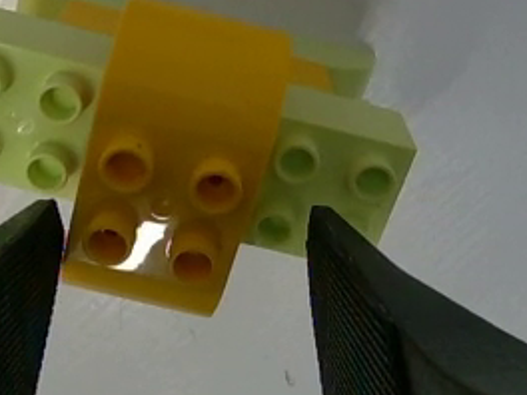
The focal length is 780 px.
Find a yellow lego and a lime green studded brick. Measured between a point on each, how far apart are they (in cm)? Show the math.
Yellow lego: at (194, 78), depth ≈ 13.4 cm
Lime green studded brick: at (24, 76), depth ≈ 15.1 cm
Gap across the image ≈ 3.3 cm
Depth gap = 15.1 - 13.4 = 1.7 cm
Total distance = √(gap across the image² + depth gap²) = √(3.3² + 1.7²) = 3.7 cm
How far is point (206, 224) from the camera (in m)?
0.141
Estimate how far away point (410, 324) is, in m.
0.089
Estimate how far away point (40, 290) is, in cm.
13.7
